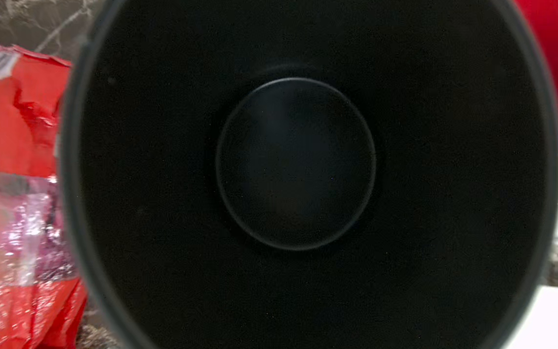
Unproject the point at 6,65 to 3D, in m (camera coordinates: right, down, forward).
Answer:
(-0.142, -0.055, 0.182)

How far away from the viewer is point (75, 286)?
19.6 centimetres

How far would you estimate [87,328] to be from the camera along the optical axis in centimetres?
21.5

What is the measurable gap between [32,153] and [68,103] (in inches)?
5.58

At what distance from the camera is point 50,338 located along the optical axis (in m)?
0.20

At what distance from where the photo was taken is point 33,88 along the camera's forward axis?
175 millimetres

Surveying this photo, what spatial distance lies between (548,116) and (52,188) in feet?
0.66

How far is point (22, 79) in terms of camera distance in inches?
6.97

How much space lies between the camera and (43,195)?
173 millimetres

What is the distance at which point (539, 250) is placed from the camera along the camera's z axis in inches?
2.25

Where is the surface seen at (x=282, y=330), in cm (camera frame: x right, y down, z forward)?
(0.1, 3.6, 8.4)

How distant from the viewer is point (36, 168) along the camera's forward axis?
0.17m

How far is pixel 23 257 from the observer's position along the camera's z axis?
0.571 ft

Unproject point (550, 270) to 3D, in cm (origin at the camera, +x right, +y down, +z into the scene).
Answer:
(16.2, 5.3, 18.4)

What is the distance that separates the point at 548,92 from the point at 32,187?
207mm
